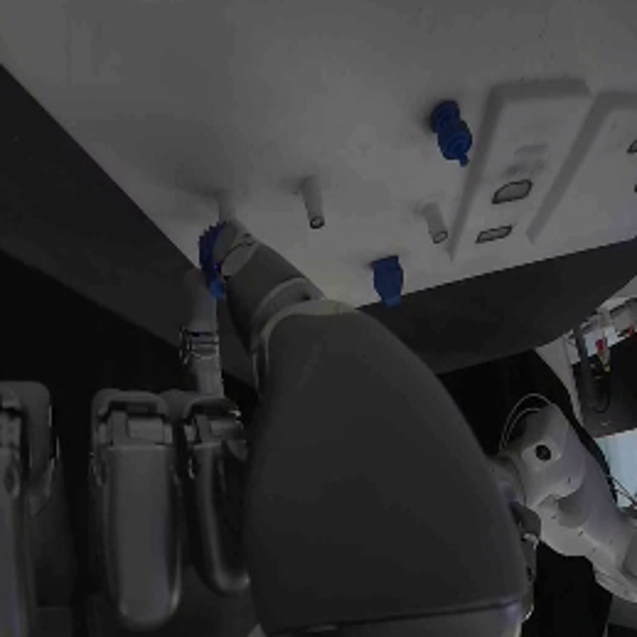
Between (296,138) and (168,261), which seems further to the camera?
(168,261)

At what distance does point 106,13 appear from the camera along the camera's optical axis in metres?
0.067

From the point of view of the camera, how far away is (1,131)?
0.264 feet

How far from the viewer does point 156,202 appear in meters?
0.136

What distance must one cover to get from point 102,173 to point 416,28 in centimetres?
13.0

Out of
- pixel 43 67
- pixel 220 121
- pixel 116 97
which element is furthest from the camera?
pixel 220 121

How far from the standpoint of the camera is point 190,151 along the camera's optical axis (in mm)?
120

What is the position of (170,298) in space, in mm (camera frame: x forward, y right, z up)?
(222, -105, 13)

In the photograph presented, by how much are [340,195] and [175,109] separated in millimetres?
87

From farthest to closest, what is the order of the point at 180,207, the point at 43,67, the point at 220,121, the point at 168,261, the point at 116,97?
the point at 168,261, the point at 180,207, the point at 220,121, the point at 116,97, the point at 43,67

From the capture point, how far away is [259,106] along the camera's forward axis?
11.3cm

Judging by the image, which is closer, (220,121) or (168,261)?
(220,121)

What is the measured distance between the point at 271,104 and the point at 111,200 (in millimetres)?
83

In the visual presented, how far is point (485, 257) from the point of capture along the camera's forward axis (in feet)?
0.756

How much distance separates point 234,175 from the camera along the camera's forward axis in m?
0.138

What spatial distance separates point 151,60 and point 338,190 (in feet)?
0.324

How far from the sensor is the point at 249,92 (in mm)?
106

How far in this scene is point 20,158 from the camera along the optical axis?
9.3cm

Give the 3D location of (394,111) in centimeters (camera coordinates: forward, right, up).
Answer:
(12.7, 3.3, 6.7)

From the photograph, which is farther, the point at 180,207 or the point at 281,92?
the point at 180,207

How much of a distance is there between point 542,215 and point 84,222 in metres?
0.276

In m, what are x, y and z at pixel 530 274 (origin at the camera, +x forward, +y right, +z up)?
(0.298, 0.210, 0.038)

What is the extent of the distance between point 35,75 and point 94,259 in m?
0.110
